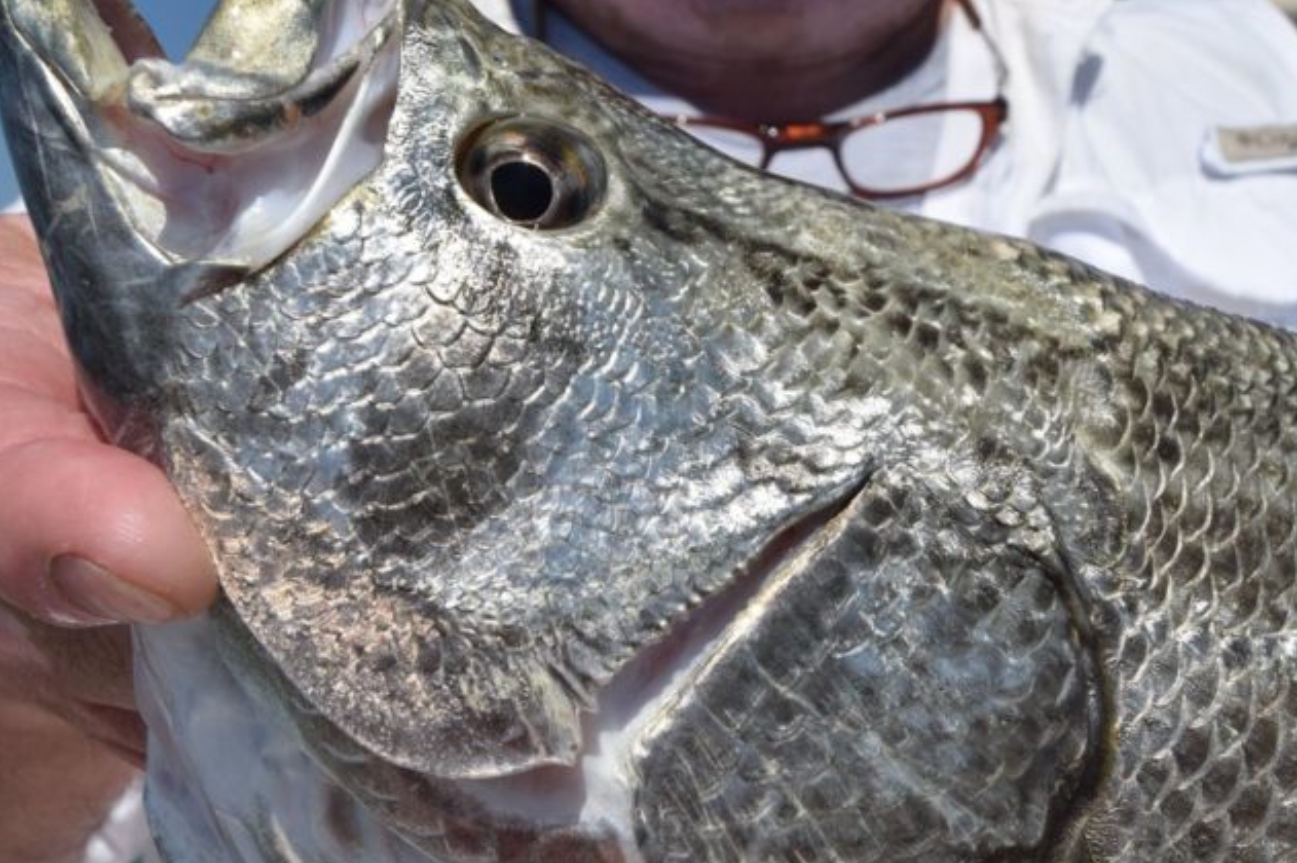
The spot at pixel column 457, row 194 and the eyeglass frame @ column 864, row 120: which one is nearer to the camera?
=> spot at pixel column 457, row 194
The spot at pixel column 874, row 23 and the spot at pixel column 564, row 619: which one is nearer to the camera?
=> spot at pixel column 564, row 619
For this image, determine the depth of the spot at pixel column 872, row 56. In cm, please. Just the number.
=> 74.2
